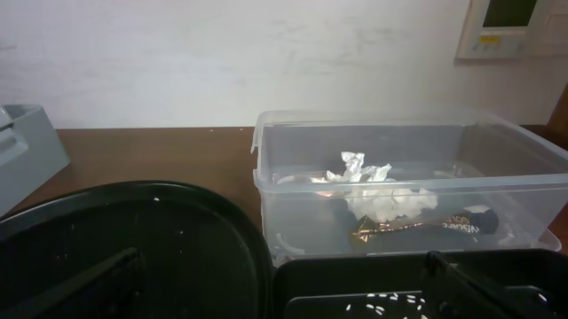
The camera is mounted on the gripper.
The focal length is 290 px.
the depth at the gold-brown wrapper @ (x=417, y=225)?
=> The gold-brown wrapper @ (x=417, y=225) sits about 28.6cm away.
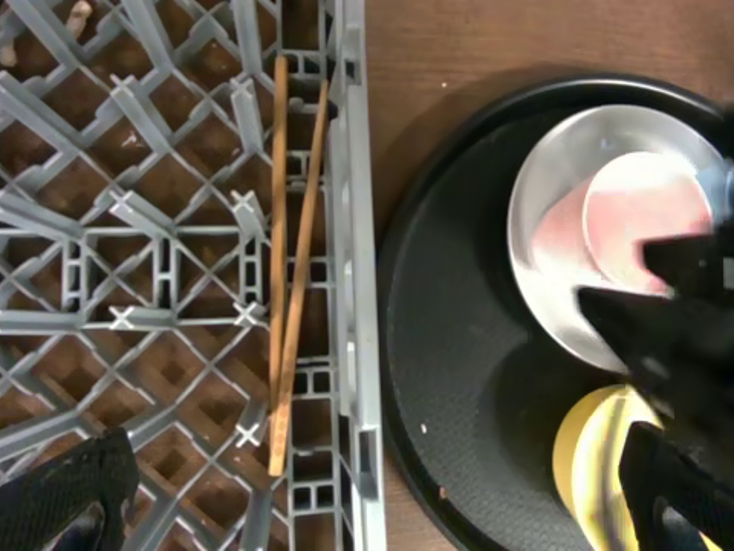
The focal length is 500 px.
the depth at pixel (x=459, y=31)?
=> Pixel (x=459, y=31) sits about 36.1cm away.
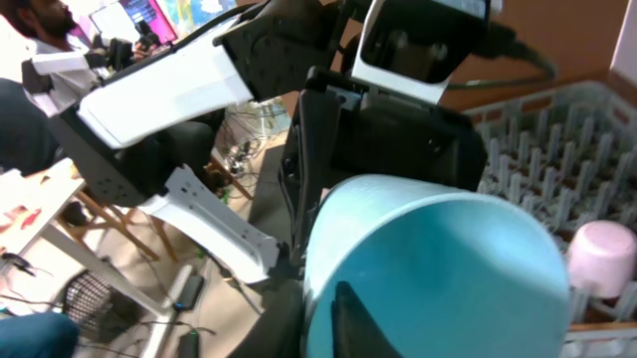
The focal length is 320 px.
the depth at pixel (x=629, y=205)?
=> Pixel (x=629, y=205) sits about 51.4cm away.
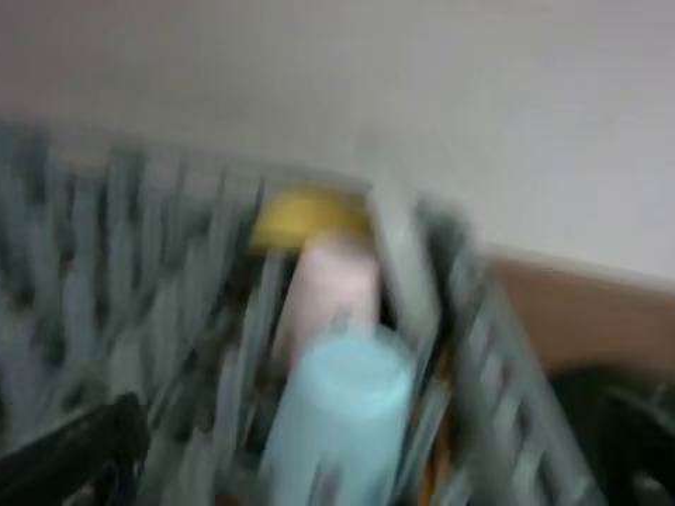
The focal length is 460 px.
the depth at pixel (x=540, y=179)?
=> Pixel (x=540, y=179) sits about 59.0cm away.
